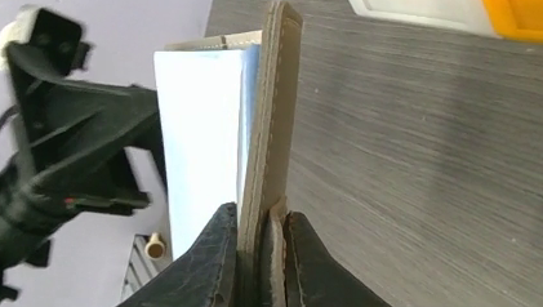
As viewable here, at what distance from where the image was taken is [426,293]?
1.045ft

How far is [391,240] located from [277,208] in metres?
0.246

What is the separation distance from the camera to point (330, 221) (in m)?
0.411

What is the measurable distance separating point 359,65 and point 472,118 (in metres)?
0.118

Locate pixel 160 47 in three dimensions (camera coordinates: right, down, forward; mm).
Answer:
(-149, -143, 753)

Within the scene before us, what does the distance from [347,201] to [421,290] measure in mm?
92

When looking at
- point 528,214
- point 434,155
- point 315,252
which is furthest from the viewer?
point 434,155

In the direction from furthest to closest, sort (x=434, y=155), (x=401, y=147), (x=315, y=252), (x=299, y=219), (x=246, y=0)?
(x=246, y=0), (x=401, y=147), (x=434, y=155), (x=299, y=219), (x=315, y=252)

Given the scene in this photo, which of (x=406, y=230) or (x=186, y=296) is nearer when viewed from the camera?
(x=186, y=296)

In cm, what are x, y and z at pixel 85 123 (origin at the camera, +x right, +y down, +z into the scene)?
(-10.4, -1.7, 31.3)

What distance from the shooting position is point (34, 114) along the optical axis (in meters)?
0.321

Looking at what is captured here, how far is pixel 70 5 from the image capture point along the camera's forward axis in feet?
2.275

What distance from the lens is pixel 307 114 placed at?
45.9cm

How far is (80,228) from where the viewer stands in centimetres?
79.1

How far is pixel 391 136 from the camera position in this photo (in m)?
0.365

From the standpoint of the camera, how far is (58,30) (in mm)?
390

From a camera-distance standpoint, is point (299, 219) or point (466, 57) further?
point (466, 57)

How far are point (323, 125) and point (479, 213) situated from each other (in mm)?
169

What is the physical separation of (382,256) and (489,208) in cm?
8.8

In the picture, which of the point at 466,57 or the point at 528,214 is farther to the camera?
the point at 466,57

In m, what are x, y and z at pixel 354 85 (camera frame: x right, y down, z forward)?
(0.061, -0.049, 0.409)

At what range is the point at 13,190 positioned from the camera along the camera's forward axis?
1.167ft
